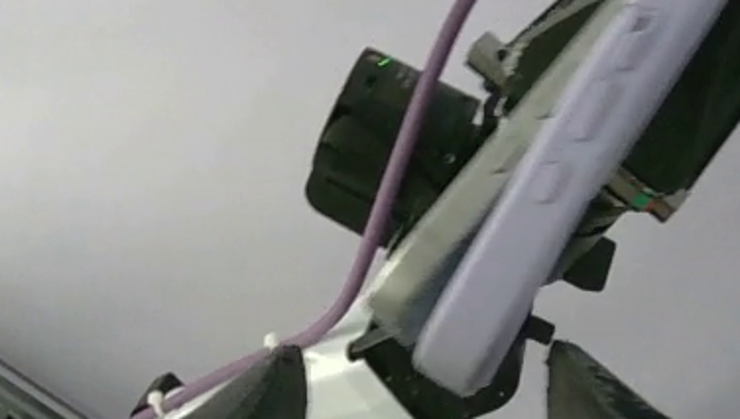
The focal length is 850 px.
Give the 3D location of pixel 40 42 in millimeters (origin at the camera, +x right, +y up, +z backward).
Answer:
(-280, 142, -753)

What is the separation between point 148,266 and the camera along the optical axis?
0.80 m

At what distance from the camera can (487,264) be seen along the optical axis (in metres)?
0.14

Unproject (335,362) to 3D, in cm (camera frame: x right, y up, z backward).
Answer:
(-1.6, -7.2, -39.6)

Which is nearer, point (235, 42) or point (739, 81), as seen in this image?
point (739, 81)

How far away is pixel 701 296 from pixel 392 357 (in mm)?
489

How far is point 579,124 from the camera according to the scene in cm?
13.4

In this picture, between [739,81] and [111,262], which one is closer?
[739,81]

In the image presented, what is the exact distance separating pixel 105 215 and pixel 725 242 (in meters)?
0.56

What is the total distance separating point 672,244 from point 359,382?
0.46 meters

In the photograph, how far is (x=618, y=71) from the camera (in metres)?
0.14

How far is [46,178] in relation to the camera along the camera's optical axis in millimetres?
787

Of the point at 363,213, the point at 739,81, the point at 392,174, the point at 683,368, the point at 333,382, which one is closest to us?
the point at 739,81

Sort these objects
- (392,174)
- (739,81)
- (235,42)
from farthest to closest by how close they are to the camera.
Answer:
(235,42) → (392,174) → (739,81)

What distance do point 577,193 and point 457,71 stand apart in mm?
601

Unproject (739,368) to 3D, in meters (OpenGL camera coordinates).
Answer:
(0.353, -0.153, -0.784)

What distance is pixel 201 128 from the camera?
763 millimetres

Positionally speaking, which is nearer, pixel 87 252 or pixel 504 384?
pixel 504 384

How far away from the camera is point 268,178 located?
0.77 m

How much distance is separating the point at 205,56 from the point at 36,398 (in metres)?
0.37

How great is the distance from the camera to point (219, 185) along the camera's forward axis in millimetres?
776

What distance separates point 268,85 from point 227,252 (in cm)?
16.0

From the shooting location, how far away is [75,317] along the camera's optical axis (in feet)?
2.70
